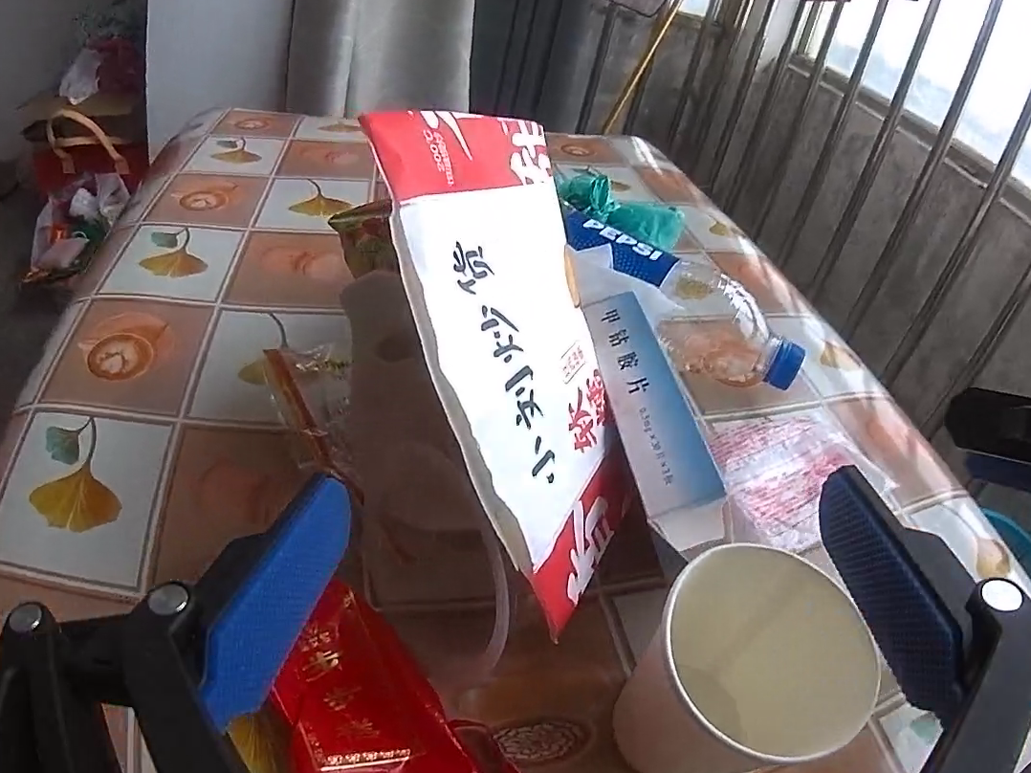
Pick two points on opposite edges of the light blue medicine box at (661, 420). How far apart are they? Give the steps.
Real size ≈ 3.1 cm
Opposite edges: (619, 435), (691, 411)
Size in the image = sqrt((691 - 619)^2 + (435 - 411)^2) = 76 px
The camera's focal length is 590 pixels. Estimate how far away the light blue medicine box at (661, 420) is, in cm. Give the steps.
Distance = focal length * real size / size in the image = 590 * 3.1 / 76 = 24.1 cm
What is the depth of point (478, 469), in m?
0.156
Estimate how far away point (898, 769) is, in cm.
17.6
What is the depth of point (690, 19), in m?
1.652
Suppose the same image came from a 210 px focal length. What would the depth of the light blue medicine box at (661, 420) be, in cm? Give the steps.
Distance = focal length * real size / size in the image = 210 * 3.1 / 76 = 8.6 cm
